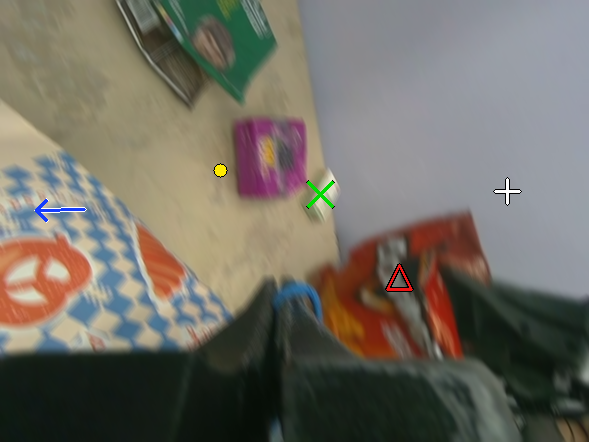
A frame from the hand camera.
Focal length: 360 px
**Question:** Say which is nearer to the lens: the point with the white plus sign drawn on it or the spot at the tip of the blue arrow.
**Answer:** The spot at the tip of the blue arrow.

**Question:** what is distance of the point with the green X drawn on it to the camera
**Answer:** 79.5 centimeters.

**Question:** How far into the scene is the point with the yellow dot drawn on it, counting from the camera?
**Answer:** 60.9 centimeters.

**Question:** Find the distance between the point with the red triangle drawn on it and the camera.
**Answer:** 30.7 centimeters.

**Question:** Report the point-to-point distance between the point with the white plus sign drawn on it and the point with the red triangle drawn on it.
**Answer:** 52.4 centimeters.

